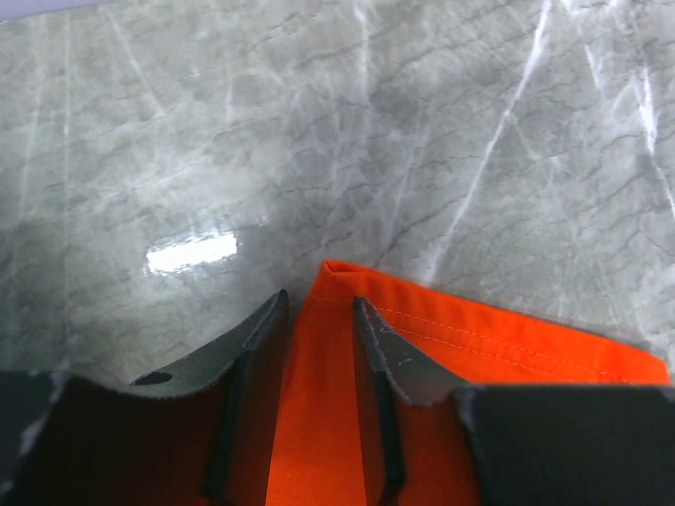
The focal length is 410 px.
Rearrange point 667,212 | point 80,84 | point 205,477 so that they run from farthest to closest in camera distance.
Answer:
point 667,212
point 80,84
point 205,477

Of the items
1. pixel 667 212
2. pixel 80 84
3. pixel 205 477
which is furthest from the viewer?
pixel 667 212

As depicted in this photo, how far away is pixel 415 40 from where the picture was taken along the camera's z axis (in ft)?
0.482

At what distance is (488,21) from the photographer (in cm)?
14.8

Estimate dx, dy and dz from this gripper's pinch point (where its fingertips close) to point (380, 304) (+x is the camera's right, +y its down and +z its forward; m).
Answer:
(0.022, 0.001, 0.006)

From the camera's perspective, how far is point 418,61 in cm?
14.8

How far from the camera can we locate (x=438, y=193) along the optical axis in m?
0.154

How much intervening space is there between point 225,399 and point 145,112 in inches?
4.51

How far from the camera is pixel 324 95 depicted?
0.146m

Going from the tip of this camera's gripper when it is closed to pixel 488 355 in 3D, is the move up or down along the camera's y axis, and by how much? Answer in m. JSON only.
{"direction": "down", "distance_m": 0.021}

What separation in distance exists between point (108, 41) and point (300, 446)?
160mm

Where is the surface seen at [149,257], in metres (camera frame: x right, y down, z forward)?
(-0.067, 0.001, 0.148)

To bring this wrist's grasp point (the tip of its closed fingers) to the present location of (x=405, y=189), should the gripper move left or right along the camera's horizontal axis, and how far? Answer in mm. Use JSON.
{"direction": "right", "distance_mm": 32}

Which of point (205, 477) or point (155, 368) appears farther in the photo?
point (155, 368)

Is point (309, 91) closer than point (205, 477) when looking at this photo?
No

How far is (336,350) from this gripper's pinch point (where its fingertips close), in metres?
0.020

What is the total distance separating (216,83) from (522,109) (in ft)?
0.367

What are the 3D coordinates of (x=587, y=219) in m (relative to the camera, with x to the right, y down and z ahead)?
(0.099, -0.014, 0.161)

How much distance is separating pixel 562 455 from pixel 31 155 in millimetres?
171

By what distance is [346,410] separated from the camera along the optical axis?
15.8 cm

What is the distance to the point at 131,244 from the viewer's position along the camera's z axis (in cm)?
14.7

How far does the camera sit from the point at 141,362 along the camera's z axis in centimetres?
15.2

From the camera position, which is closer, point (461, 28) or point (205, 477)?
point (205, 477)

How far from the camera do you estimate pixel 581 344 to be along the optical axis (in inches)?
6.45

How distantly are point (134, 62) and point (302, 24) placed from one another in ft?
0.193

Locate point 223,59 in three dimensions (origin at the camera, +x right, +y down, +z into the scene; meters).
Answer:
(-0.039, -0.068, 0.142)

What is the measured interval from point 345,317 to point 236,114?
0.273 ft
